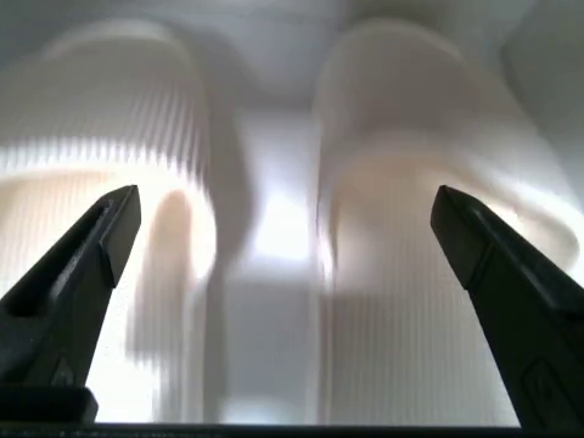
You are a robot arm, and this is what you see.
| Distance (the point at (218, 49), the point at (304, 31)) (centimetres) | 4.3 |
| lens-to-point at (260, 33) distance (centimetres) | 19.2 |
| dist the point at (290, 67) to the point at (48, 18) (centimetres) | 12.1 |
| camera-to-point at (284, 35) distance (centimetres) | 19.3 |
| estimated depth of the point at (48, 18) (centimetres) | 18.2 |
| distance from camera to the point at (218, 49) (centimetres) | 18.9 |
